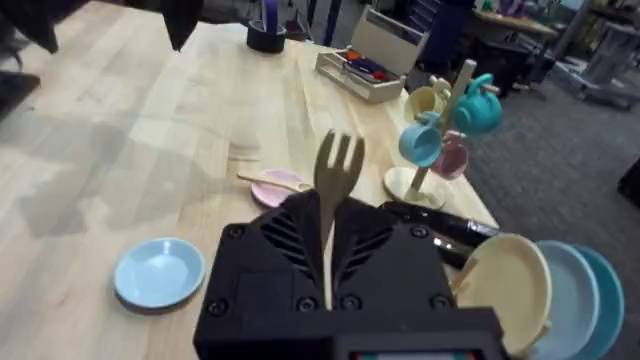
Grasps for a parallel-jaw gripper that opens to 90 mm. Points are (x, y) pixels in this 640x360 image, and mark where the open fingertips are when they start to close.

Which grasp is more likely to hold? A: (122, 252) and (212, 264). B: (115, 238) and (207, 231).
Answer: A

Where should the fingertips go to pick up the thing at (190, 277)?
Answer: [[108, 282], [210, 268]]

